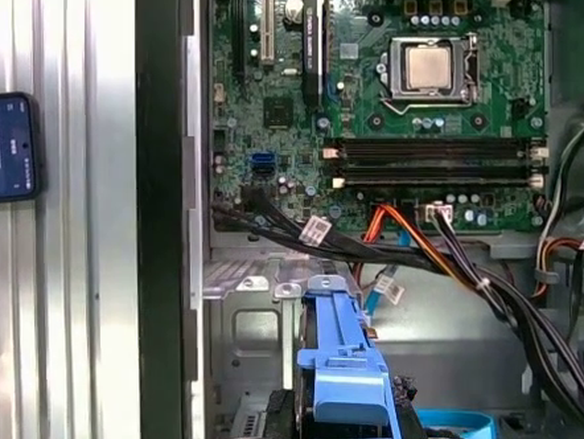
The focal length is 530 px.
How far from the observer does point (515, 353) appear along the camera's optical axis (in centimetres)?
40.0

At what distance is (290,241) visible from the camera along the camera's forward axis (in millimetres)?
323

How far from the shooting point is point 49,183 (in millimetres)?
401

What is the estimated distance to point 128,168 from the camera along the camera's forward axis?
400 millimetres

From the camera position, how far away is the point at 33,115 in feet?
1.274

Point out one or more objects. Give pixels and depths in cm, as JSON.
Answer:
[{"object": "disk", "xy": [345, 373], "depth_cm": 13.8}, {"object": "green board", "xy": [287, 81], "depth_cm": 37.7}, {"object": "table", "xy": [62, 15], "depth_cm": 39.7}]

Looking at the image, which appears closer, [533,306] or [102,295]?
[533,306]

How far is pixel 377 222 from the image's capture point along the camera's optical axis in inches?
13.51

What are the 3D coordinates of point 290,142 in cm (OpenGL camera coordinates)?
(-0.1, 5.6, -37.8)

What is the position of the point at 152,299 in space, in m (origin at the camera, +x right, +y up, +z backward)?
(-0.059, -0.034, -0.227)

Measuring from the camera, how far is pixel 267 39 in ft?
1.204

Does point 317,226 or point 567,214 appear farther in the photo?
point 567,214

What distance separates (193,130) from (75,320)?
24.2 centimetres

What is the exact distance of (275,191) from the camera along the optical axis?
1.236ft

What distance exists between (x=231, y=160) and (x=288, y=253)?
0.079m

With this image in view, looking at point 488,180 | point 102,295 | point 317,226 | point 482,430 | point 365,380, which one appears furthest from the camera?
point 102,295

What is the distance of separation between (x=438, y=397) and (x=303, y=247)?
0.586ft

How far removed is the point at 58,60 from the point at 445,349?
1.209 feet
